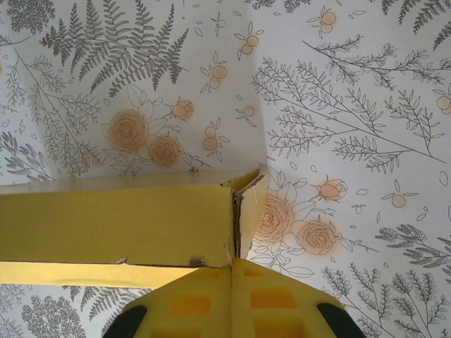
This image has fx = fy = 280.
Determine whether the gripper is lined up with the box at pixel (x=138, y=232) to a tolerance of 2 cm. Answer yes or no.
No.
